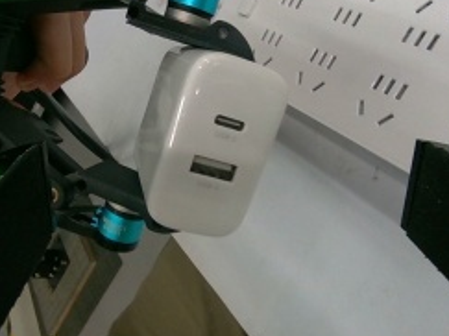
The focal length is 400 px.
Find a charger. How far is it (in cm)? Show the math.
Location: (209, 143)
Edges: (173, 228), (234, 55)
Apparent size = sqrt((234 - 173)^2 + (228 - 55)^2) = 183 px
True size ≈ 4.7 cm
Distance from the camera = focal length * true size / apparent size = 400 * 4.7 / 183 = 10.3 cm
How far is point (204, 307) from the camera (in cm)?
44.0
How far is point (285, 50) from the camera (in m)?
0.240
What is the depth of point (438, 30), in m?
0.178
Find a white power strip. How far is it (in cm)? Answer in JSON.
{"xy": [394, 24], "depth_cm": 19.4}
